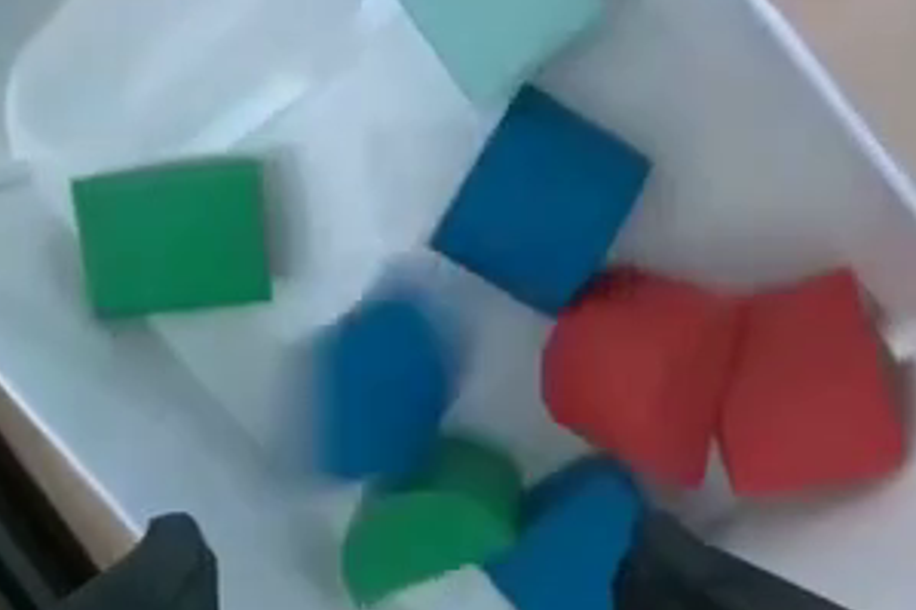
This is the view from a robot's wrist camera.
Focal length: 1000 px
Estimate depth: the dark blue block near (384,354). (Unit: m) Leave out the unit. 0.214
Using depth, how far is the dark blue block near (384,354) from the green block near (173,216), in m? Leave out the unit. 0.054
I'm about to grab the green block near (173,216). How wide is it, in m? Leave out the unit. 0.041
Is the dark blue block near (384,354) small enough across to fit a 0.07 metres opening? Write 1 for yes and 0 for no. 1
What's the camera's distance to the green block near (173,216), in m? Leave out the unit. 0.213
